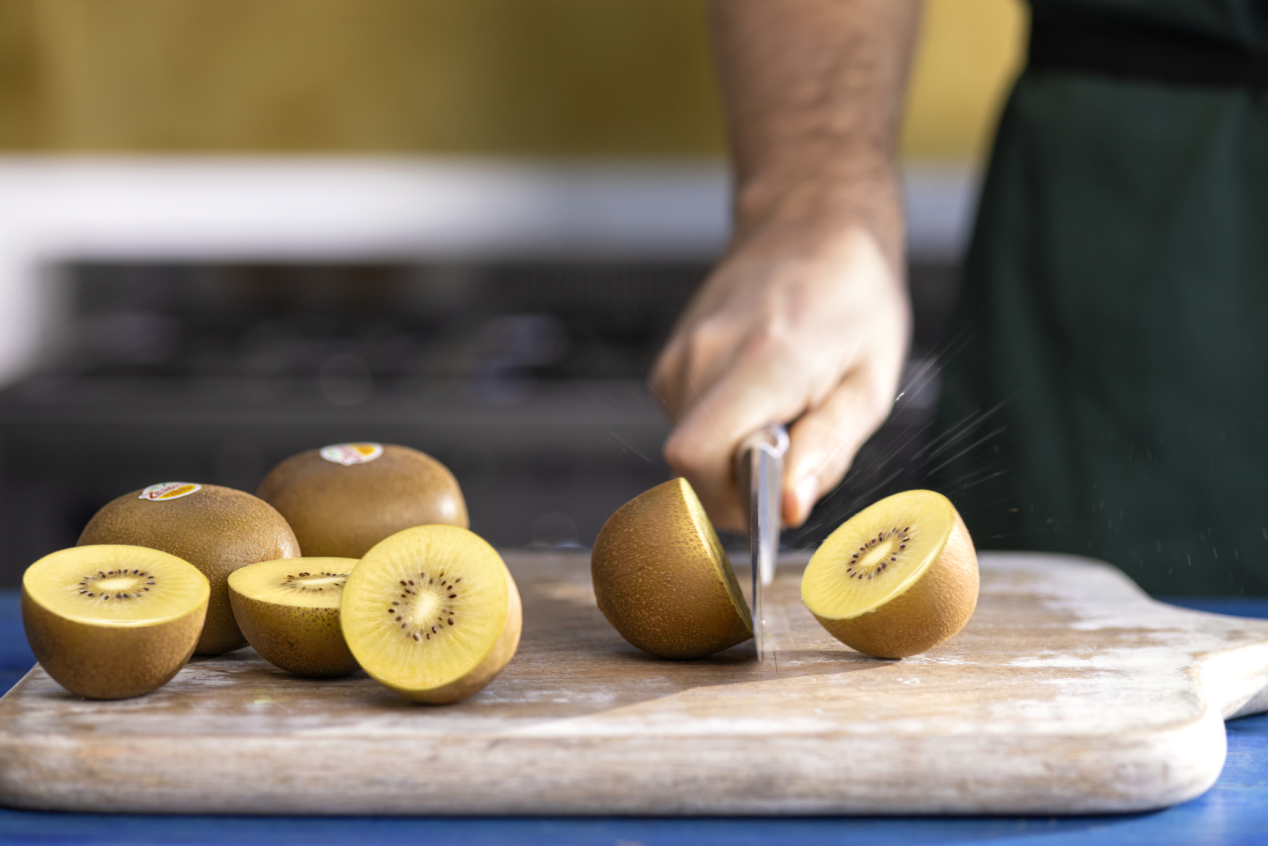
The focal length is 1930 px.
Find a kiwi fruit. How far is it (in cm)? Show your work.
Location: (198, 540)
Endpoints: (107, 502), (297, 556)
Span in the image = √((297 − 107)² + (556 − 502)²) = 198 px
Physical span ≈ 6.3 cm
Depth = focal length × physical span / span in the image = 1930 × 6.3 / 198 = 61.4 cm
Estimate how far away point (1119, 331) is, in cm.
88.1
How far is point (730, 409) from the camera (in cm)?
71.0
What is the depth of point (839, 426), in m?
0.746
